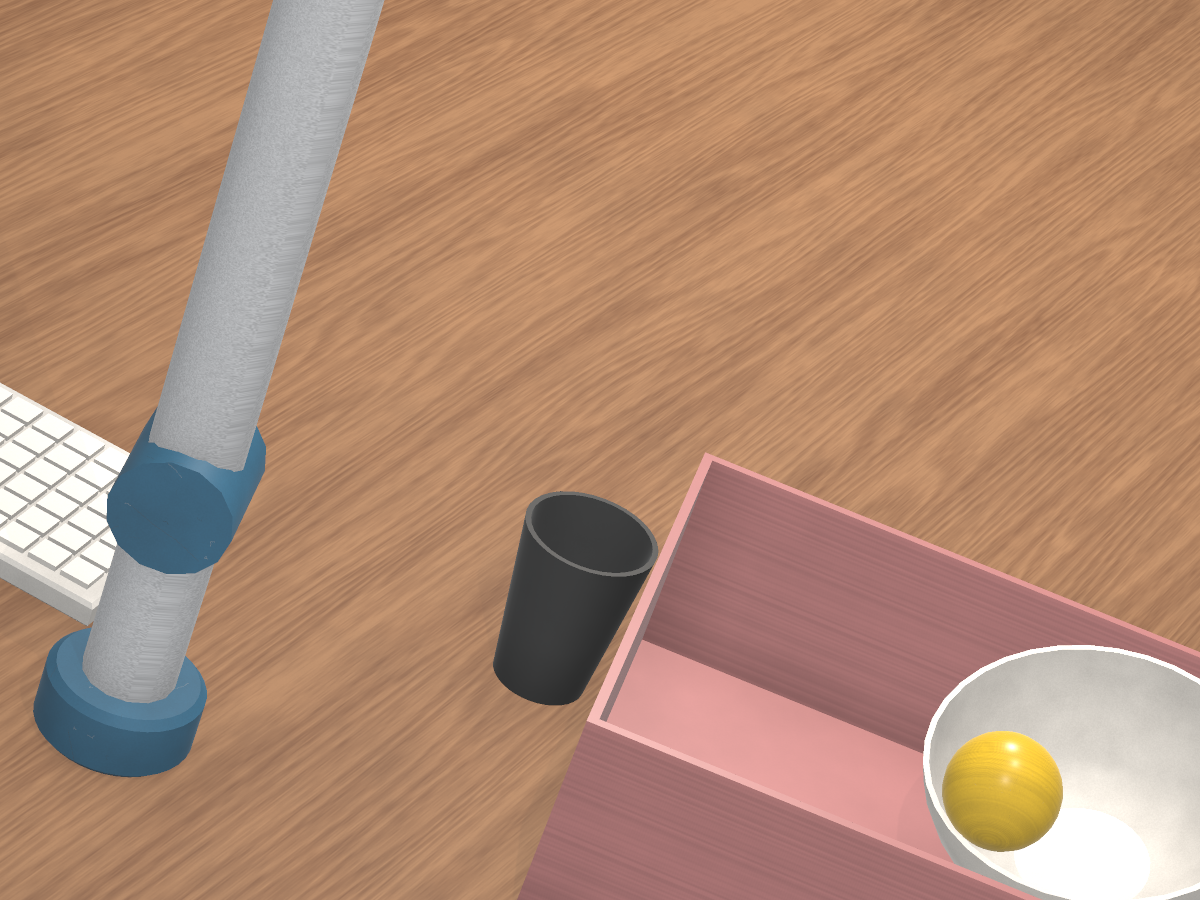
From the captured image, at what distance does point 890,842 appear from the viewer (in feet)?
5.88

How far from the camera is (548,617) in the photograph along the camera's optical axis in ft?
6.47

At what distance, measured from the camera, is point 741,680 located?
207.3 cm

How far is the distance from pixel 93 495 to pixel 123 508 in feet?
0.75

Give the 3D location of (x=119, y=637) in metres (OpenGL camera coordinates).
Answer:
(-0.221, -0.086, -1.830)

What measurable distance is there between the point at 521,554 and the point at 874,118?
783mm

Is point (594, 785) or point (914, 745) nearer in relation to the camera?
point (594, 785)

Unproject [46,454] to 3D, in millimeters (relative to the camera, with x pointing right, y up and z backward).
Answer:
(-283, -2, -2028)

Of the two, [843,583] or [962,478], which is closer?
[843,583]

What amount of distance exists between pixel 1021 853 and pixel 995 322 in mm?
612

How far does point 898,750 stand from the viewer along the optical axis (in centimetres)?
206.5

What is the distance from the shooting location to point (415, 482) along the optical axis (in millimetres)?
2138

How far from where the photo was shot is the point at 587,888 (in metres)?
1.84

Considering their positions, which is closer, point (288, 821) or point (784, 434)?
point (288, 821)

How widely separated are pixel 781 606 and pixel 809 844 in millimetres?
264

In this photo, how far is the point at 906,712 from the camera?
6.757ft

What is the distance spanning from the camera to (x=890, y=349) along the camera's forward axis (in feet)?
7.94

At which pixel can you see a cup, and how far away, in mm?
[569, 593], 1960 mm
